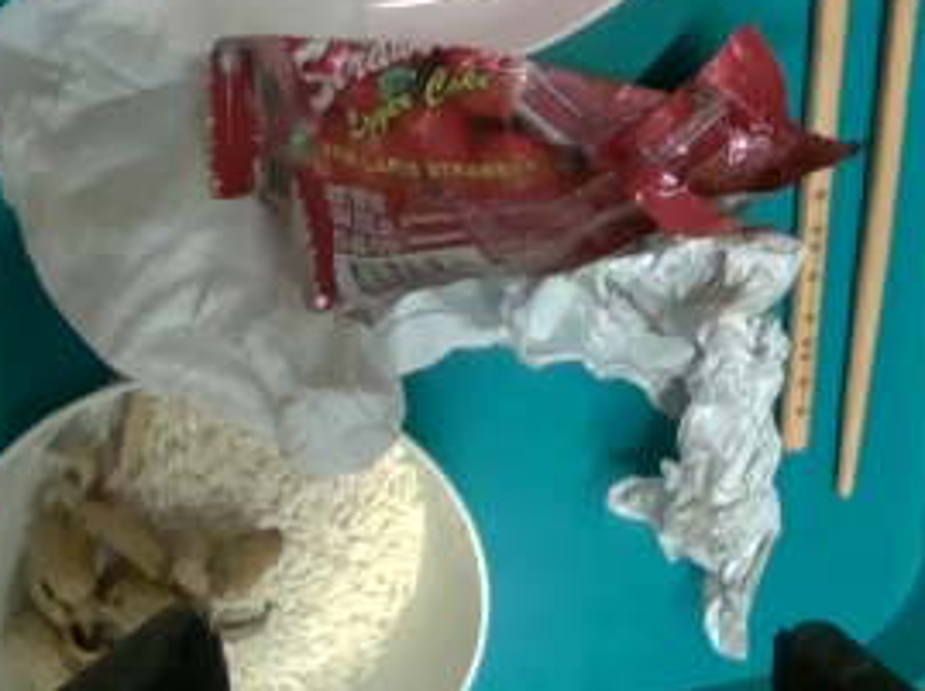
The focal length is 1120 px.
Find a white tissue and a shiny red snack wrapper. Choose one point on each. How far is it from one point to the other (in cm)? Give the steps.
White tissue: pixel (166, 266), depth ≈ 21.5 cm
Shiny red snack wrapper: pixel (455, 163), depth ≈ 23.4 cm
Offset in the image plane ≈ 5.9 cm
Depth offset = 23.4 − 21.5 = 1.9 cm
Straight-line distance = √(offset in the image plane² + depth offset²) = √(5.9² + 1.9²) = 6.2 cm
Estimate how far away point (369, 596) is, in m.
0.278
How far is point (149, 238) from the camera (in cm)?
21.6
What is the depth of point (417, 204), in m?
0.221
